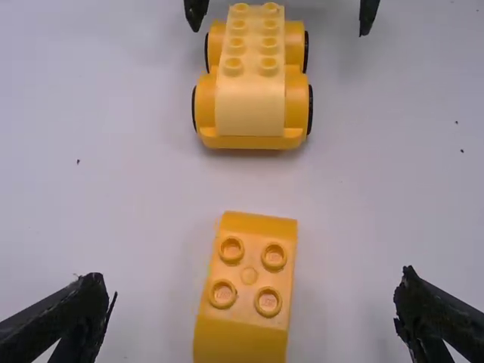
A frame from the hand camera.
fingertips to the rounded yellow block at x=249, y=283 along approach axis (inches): 0.2
